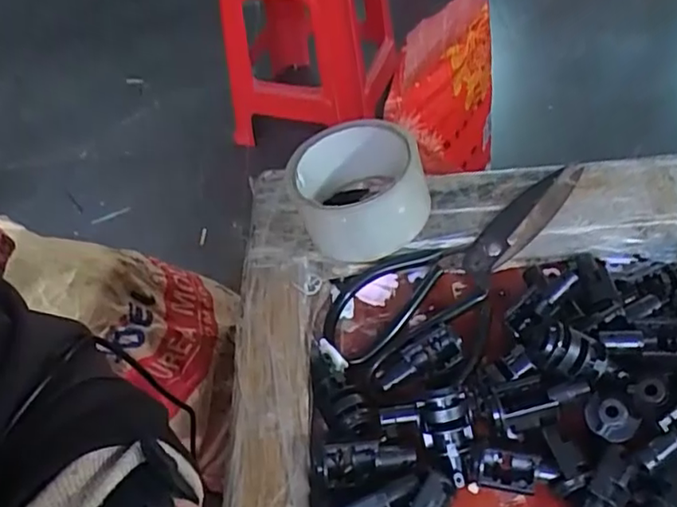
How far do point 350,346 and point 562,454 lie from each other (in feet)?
0.47

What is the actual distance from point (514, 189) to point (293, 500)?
0.824ft

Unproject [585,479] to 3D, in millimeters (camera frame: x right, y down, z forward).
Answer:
(122, 112, 292)

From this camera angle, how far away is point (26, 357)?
27.2cm

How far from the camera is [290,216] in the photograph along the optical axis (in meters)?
0.45

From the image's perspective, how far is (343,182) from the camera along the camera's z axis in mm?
458

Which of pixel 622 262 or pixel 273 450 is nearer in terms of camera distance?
pixel 273 450

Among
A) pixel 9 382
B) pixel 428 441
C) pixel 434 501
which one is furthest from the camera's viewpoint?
pixel 428 441

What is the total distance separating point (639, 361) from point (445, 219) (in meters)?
0.15

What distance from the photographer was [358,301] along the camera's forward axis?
403mm

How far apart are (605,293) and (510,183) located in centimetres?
10.4

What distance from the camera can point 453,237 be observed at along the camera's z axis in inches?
15.67

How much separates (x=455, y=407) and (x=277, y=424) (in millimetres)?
100

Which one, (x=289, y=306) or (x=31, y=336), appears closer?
(x=31, y=336)

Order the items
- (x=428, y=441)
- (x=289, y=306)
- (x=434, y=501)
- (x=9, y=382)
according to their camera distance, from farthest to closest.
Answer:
(x=289, y=306) → (x=428, y=441) → (x=434, y=501) → (x=9, y=382)

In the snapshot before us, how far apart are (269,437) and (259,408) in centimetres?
1.9

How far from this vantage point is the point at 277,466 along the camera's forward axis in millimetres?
322

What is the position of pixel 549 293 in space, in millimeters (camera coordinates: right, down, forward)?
(129, 25, 366)

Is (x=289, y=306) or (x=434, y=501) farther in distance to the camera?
(x=289, y=306)

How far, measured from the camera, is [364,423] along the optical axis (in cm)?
32.7

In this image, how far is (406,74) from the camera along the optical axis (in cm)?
73.1

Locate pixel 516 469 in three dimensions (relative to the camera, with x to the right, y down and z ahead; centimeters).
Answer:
(9.5, 11.6, 31.7)

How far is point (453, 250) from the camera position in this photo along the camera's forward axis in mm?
398
